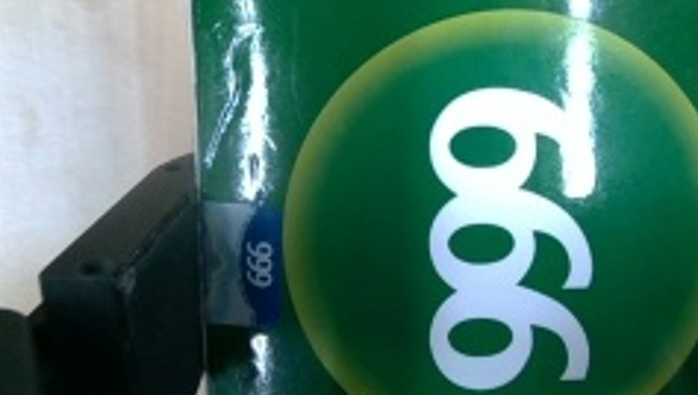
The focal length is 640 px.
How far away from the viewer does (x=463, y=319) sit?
0.08 metres

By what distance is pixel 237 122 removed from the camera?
0.08m

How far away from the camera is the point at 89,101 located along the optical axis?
0.24 meters

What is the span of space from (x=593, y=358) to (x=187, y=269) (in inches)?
2.03

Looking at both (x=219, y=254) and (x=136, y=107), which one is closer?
(x=219, y=254)

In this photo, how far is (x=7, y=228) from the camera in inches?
9.79

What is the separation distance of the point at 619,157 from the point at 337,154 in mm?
35

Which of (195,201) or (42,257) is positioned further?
(42,257)

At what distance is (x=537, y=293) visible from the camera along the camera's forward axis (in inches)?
3.10

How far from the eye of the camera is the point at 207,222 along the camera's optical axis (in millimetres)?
83

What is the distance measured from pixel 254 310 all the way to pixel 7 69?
0.648 ft

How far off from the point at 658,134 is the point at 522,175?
0.69 inches

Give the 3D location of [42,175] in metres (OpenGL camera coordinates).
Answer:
(-0.108, 0.009, -0.245)

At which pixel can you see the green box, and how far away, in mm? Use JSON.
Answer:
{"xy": [496, 193], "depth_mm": 77}

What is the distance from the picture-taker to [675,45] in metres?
0.07

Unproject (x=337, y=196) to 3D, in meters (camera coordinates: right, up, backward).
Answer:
(-0.001, 0.000, -0.079)

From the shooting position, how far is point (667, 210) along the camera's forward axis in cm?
7.6
